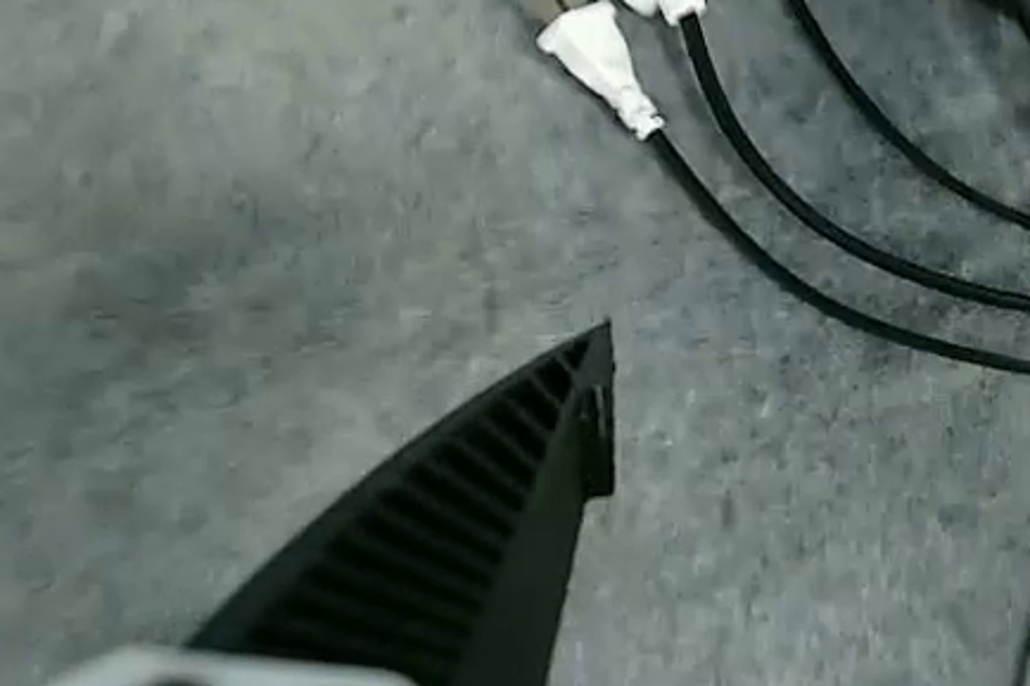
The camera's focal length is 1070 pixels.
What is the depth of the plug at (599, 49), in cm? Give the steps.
Real size ≈ 1.7 cm
Opposite edges: (575, 77), (618, 30)
Apparent size = √((618 - 575)² + (77 - 30)²) = 64 px
Distance = focal length · real size / apparent size = 1070 · 1.7 / 64 = 28.4 cm
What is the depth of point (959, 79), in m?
0.28
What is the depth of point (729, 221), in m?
0.29
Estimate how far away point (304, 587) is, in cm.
8.6
